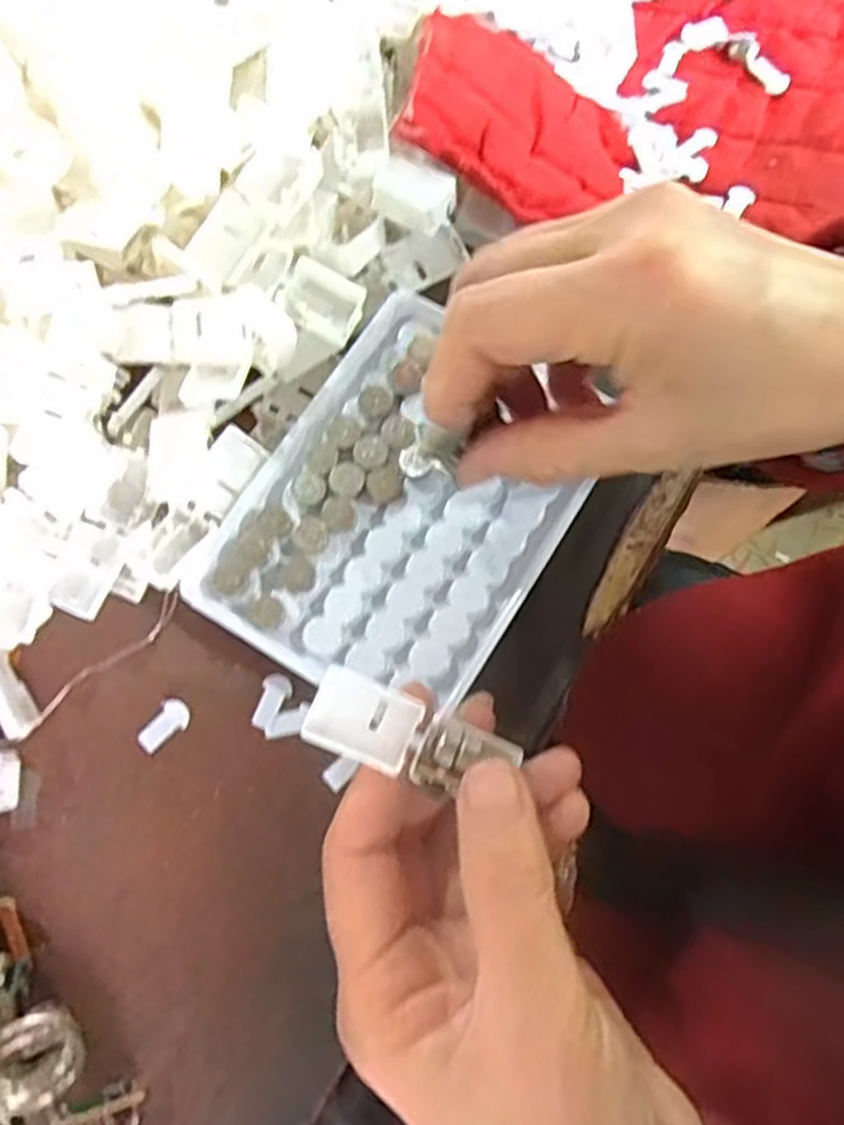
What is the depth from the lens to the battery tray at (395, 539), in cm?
26.5
